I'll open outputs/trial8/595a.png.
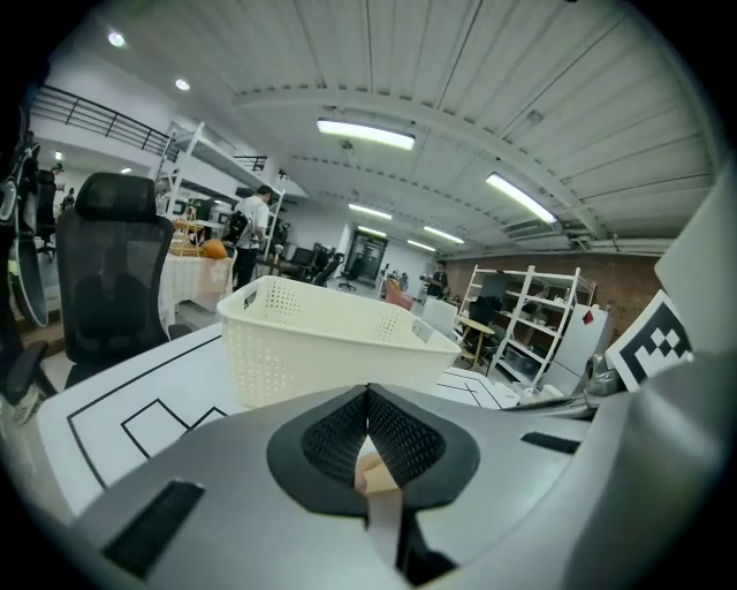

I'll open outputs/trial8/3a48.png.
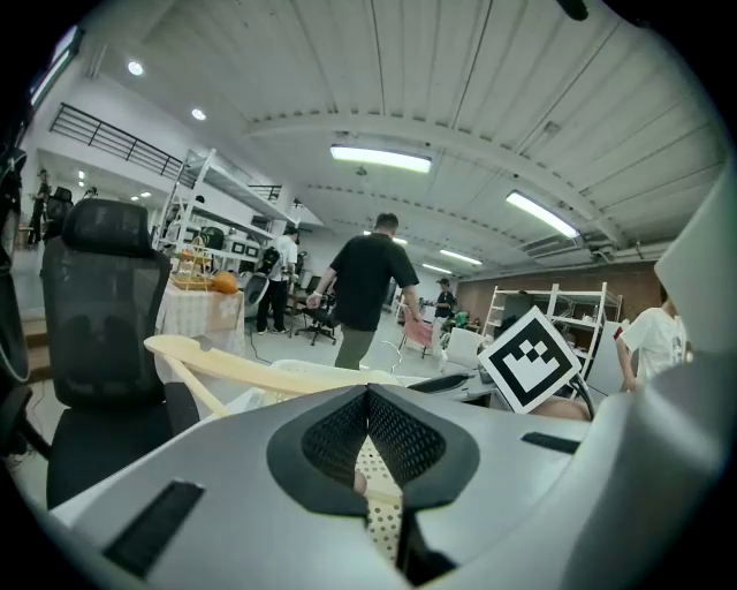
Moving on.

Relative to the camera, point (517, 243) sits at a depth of 118.3 inches.
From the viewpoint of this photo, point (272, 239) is 100.4 inches away.
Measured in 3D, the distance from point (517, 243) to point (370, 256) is 150.9 inches.
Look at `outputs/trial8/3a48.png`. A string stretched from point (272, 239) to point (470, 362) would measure 133.1 inches.
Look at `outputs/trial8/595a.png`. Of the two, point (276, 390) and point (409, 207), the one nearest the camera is point (276, 390).
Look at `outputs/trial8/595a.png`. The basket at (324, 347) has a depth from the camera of 7.4 inches.
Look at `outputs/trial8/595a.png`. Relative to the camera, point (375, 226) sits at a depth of 196.8 inches.
